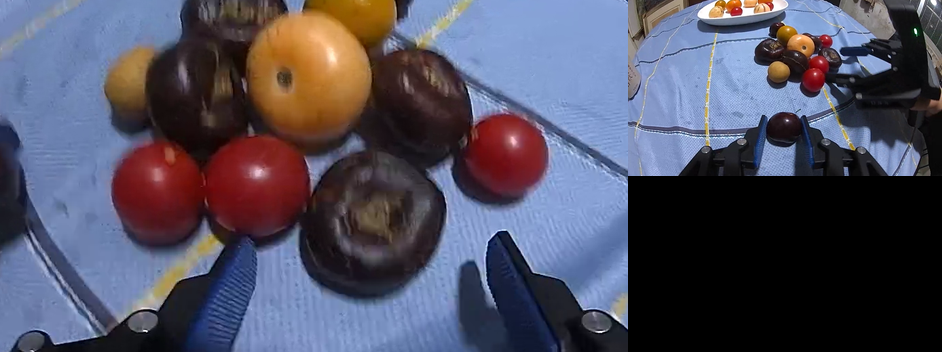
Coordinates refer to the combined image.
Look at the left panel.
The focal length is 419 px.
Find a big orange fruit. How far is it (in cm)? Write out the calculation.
Pixel: (306, 86)
Edges: (260, 31), (354, 125)
Apparent span = √((354 − 260)² + (125 − 31)²) = 133 px
Actual span ≈ 4.5 cm
Depth = focal length × actual span / apparent span = 419 × 4.5 / 133 = 14.2 cm
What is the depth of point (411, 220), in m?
0.116
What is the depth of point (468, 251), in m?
0.135
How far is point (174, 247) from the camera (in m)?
0.119
